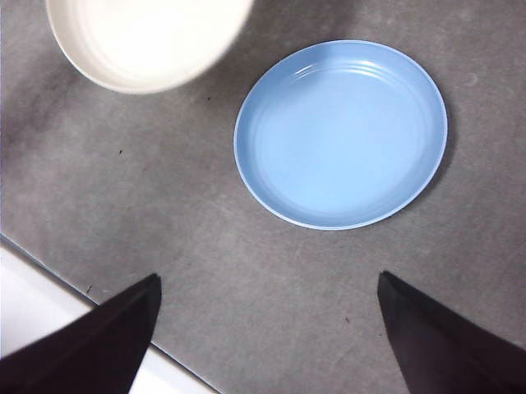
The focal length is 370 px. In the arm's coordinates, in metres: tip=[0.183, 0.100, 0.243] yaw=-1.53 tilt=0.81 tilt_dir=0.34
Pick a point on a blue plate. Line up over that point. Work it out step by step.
Blue plate: at (341, 132)
Going straight down, the gripper lands at: (343, 326)
Gap right in the picture ≈ 0.012 m
Gap up in the picture ≈ 0.183 m
Picture right, in the arm's axes = (cos(yaw), sin(yaw)) = (cos(-1.53), sin(-1.53)) = (0.041, -0.999)
Picture up, in the arm's axes = (-sin(yaw), cos(yaw)) = (0.999, 0.041)
Move = gap right × picture right + gap up × picture up = 0.012 × (0.041, -0.999) + 0.183 × (0.999, 0.041) = (0.183, -0.004) m
Goal = tip + move = (0.183, 0.100) + (0.183, -0.004) = (0.366, 0.096) m
Length of the move = √(0.183² + (-0.004)²) = 0.183 m
Lined up to begin with (within 0.02 m)? 0.183 ≥ 0.02, so no
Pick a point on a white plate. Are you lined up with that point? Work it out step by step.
White plate: at (144, 37)
Going straight down, the gripper lands at: (343, 326)
Gap right in the picture ≈ -0.174 m
Gap up in the picture ≈ 0.277 m
Picture right, in the arm's axes = (cos(yaw), sin(yaw)) = (cos(-1.53), sin(-1.53)) = (0.041, -0.999)
Picture up, in the arm's axes = (-sin(yaw), cos(yaw)) = (0.999, 0.041)
Move = gap right × picture right + gap up × picture up = -0.174 × (0.041, -0.999) + 0.277 × (0.999, 0.041) = (0.270, 0.185) m
Goal = tip + move = (0.183, 0.100) + (0.270, 0.185) = (0.453, 0.285) m
Length of the move = √(0.270² + 0.185²) = 0.327 m
Lined up (within 0.02 m)? 0.327 ≥ 0.02, so no
